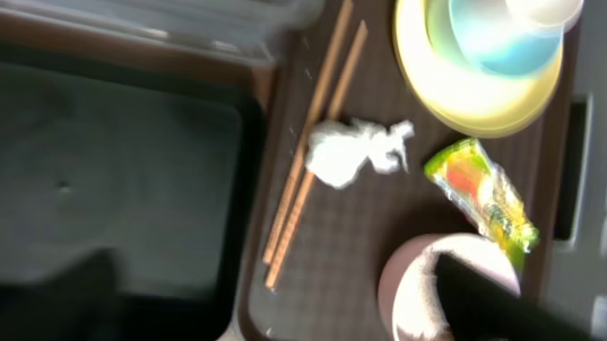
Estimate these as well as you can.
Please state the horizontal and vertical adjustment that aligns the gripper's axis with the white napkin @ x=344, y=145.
You'd move 57 mm right and 62 mm down.
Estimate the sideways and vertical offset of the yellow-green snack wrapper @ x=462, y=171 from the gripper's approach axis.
It's 178 mm right and 106 mm down.
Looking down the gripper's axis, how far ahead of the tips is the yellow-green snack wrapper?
About 223 mm.
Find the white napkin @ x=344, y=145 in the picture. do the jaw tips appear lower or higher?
In the picture, the jaw tips appear lower than the white napkin @ x=344, y=145.
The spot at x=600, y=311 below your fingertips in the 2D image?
Yes.
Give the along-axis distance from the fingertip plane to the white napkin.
About 190 mm, forward only.
